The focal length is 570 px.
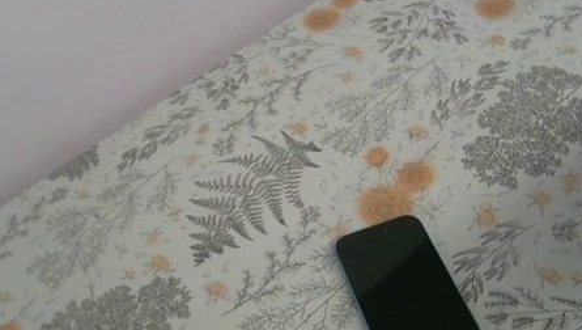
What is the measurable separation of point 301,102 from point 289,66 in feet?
0.187

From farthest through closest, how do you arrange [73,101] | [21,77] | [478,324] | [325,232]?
[73,101] → [21,77] → [325,232] → [478,324]

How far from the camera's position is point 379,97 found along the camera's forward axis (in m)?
0.554

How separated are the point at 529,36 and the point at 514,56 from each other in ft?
0.113

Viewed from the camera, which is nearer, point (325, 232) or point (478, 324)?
point (478, 324)

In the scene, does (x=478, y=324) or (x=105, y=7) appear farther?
(x=105, y=7)

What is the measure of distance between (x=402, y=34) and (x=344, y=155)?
0.561 ft

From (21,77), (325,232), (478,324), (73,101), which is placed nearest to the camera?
(478,324)

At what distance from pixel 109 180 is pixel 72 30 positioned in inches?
5.51

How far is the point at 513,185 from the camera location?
1.536 feet

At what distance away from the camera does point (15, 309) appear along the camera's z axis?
0.456 m

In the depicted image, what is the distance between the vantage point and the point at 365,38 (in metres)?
0.612

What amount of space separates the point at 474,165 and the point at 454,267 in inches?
3.96

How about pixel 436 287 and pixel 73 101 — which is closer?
pixel 436 287

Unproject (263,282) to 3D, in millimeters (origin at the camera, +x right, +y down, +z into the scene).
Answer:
(-22, 92, 442)

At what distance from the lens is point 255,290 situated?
1.437ft

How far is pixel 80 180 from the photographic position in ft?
1.777

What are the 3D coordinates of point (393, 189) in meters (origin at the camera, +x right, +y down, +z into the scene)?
(0.085, 0.021, 0.482)

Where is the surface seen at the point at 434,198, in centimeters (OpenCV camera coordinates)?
(11.7, 2.8, 47.1)

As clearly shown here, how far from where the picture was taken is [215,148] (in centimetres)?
54.2

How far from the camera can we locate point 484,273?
42.2 cm

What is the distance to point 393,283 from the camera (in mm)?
417

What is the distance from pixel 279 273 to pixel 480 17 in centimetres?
35.1
